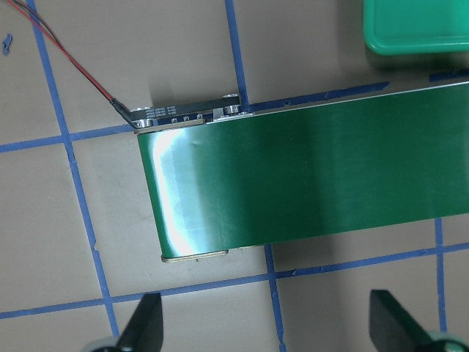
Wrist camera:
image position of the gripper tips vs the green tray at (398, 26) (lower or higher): lower
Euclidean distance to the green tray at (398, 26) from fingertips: 16 in
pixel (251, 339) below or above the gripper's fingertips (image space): below
